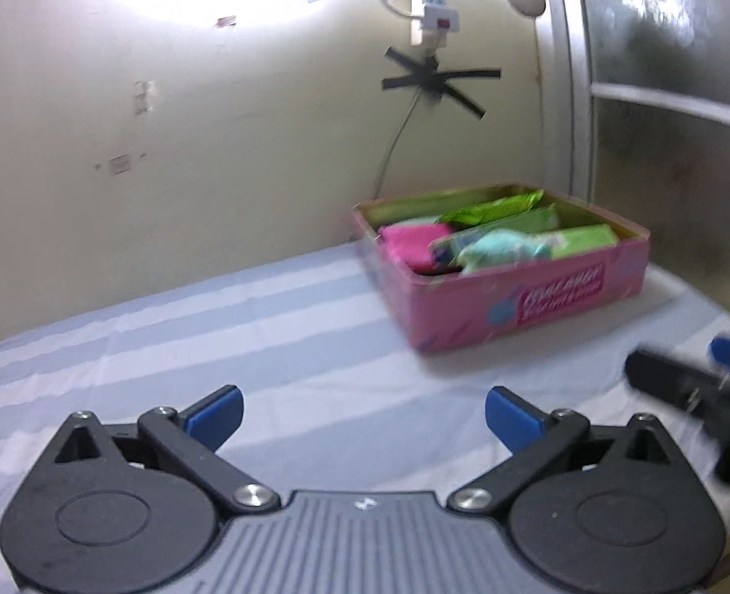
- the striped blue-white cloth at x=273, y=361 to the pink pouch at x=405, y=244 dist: 8 inches
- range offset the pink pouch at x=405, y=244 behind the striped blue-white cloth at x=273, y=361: 4 inches
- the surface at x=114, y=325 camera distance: 17 inches
